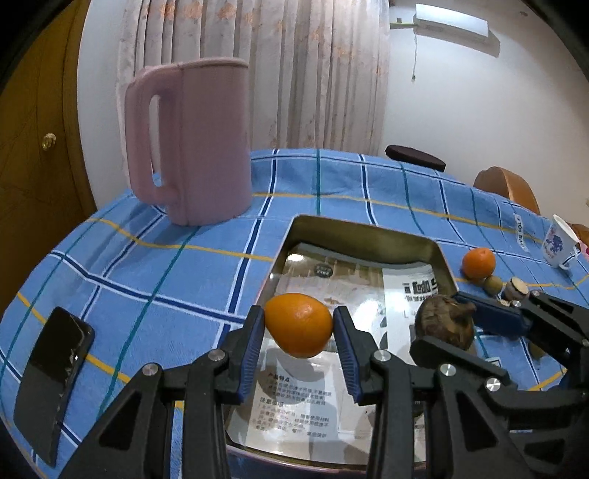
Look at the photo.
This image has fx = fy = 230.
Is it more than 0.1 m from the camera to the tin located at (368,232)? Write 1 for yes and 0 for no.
1
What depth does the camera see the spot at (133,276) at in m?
0.190
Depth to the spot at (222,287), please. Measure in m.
0.194
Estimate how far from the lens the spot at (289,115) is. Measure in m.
1.152
